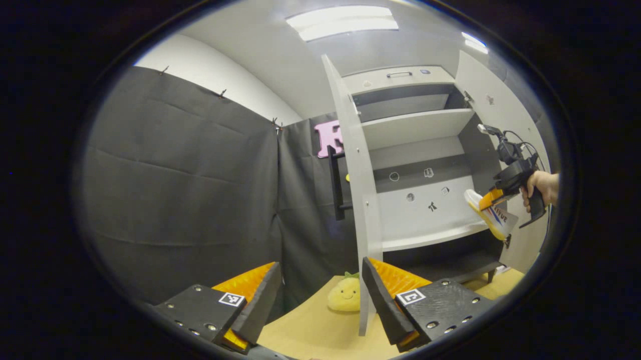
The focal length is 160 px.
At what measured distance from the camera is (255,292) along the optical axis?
7.3 cm

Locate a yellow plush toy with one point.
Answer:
(345, 298)

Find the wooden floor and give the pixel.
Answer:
(310, 330)
